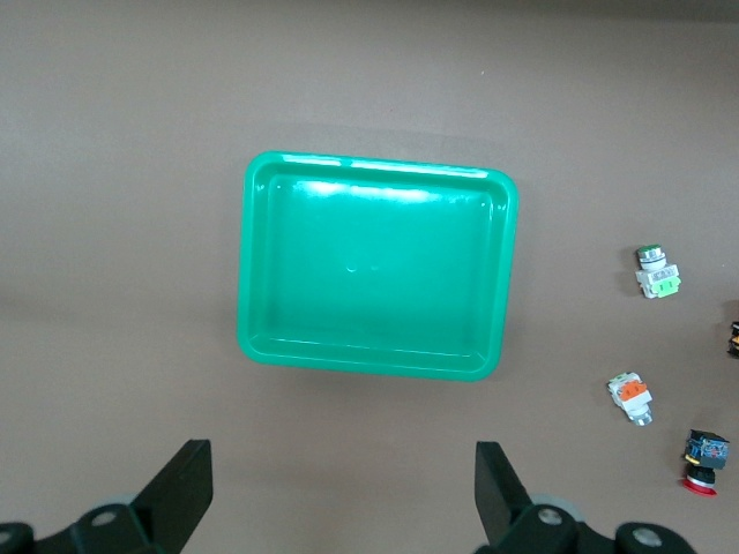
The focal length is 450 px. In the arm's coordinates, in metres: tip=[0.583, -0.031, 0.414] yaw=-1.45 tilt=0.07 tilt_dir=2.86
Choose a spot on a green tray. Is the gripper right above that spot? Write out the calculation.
Green tray: pixel (375, 260)
Where the gripper would land: (373, 282)
Gap right in the picture ≈ 0.003 m
Gap up in the picture ≈ 0.029 m
Picture right, in the arm's axes = (cos(yaw), sin(yaw)) = (cos(-1.45), sin(-1.45)) = (0.121, -0.993)
Picture up, in the arm's axes = (-sin(yaw), cos(yaw)) = (0.993, 0.121)
Move = gap right × picture right + gap up × picture up = 0.003 × (0.121, -0.993) + 0.029 × (0.993, 0.121) = (0.029, 0.001) m
Target = tip + move = (0.583, -0.031) + (0.029, 0.001) = (0.612, -0.030) m
Distance to move = √(0.029² + 0.001²) = 0.029 m
Lined up (within 0.02 m)? 0.029 ≥ 0.02, so no
